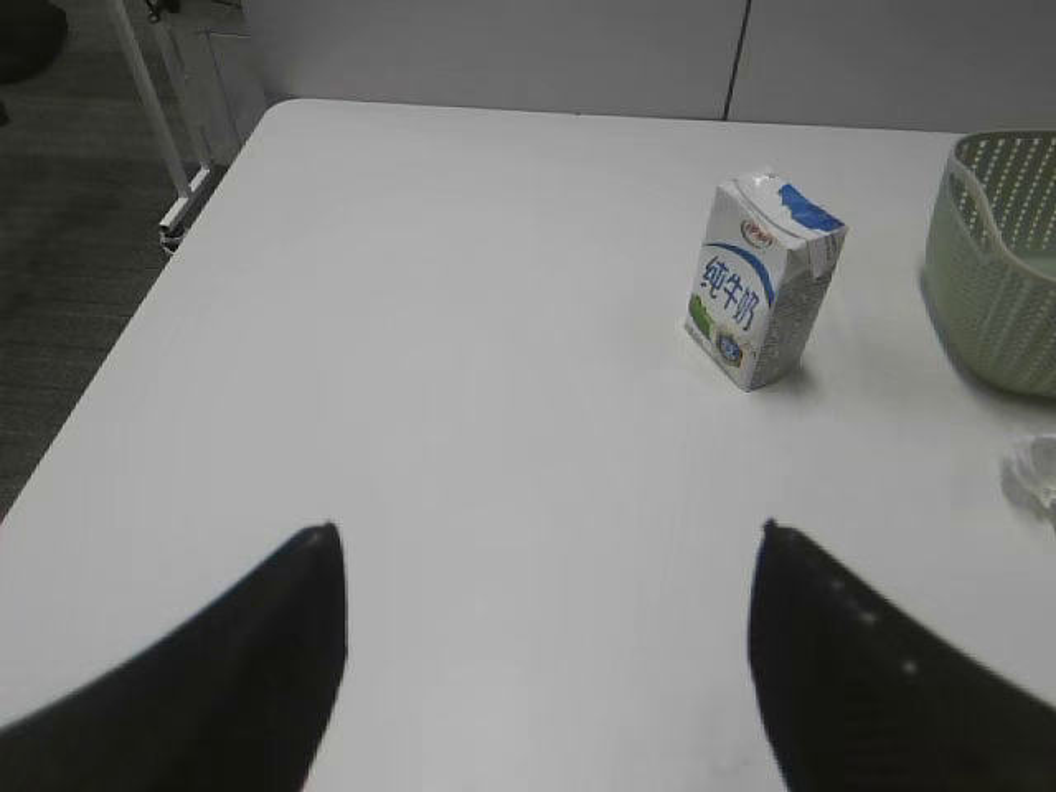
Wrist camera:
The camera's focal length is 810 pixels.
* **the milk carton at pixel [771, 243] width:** 7.1 centimetres
